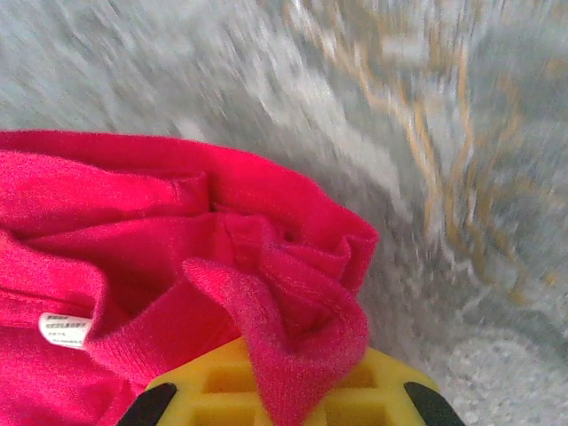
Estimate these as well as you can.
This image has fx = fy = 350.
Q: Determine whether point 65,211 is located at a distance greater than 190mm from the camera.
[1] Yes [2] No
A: 2
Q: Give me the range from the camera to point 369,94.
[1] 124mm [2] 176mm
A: 1
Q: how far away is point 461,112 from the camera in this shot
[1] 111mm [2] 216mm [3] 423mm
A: 1
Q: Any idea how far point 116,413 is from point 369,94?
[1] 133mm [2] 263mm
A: 1
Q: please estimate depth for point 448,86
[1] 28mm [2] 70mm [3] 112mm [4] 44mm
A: 3
